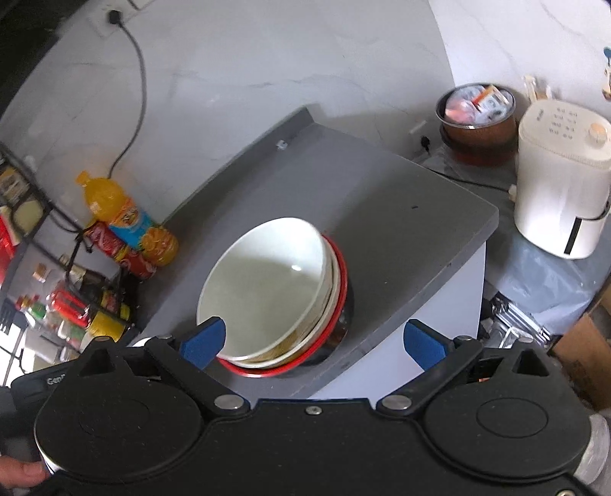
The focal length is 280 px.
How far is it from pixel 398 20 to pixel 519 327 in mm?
922

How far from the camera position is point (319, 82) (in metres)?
0.60

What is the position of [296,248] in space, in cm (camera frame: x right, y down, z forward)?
(-1.9, -0.4, 29.7)

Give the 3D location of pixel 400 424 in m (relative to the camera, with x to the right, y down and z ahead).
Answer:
(0.018, 0.036, 0.049)

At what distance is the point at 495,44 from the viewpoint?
20.03 inches

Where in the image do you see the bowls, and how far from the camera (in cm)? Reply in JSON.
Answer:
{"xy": [271, 294], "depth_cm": 31.8}

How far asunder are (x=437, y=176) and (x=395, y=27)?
1.802ft

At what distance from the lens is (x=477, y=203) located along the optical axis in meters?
0.32

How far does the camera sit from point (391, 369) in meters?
0.41

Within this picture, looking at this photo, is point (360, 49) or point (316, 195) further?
point (360, 49)

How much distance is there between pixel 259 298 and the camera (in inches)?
12.49

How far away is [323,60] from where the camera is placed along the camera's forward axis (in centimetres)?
57.0

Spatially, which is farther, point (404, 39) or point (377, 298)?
point (404, 39)

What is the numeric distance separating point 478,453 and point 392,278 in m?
0.29

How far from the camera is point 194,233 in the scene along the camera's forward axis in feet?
1.98

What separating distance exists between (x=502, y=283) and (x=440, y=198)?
0.35 meters

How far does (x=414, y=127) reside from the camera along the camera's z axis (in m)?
0.81
